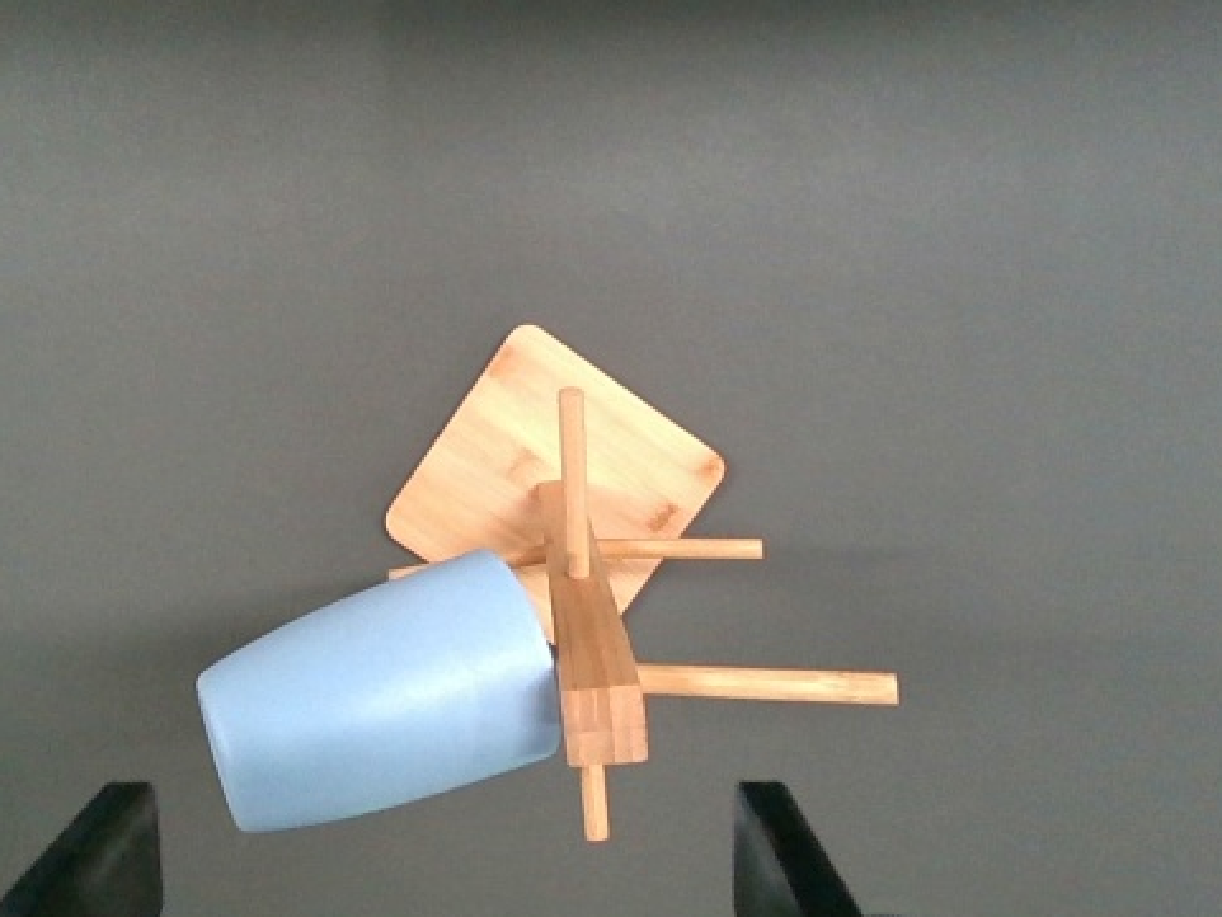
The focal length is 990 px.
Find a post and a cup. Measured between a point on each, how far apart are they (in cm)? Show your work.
Post: pixel (593, 666), depth ≈ 31.8 cm
Cup: pixel (387, 722), depth ≈ 30.7 cm
Gap in the image plane ≈ 6.7 cm
Depth gap = 31.8 - 30.7 = 1.1 cm
Total distance = √(gap in the image plane² + depth gap²) = √(6.7² + 1.1²) = 6.8 cm
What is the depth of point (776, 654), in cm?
64.6
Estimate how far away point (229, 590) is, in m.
0.645
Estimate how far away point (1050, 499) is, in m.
0.628
